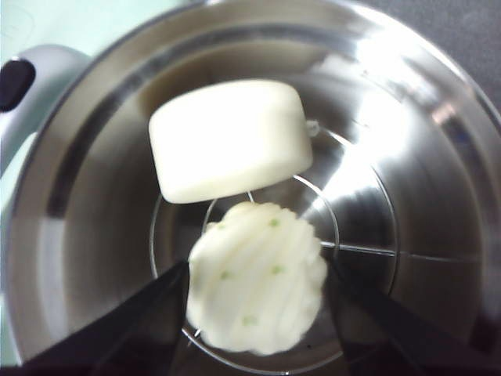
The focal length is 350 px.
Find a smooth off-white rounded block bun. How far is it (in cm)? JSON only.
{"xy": [231, 140], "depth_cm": 12.0}
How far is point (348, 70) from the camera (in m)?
0.119
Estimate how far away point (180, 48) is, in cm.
12.1
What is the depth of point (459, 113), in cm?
9.6
